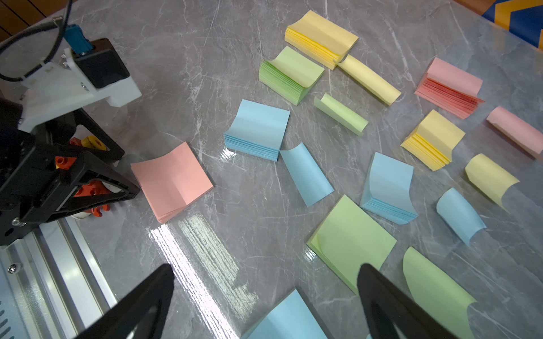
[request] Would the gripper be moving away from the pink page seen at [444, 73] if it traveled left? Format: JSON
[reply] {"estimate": true}
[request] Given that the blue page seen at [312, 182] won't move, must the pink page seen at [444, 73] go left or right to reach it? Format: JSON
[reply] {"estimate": "left"}
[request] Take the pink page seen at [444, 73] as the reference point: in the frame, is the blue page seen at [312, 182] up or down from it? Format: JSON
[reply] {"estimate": "down"}
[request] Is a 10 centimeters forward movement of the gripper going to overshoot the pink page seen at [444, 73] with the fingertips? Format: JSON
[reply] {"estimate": false}
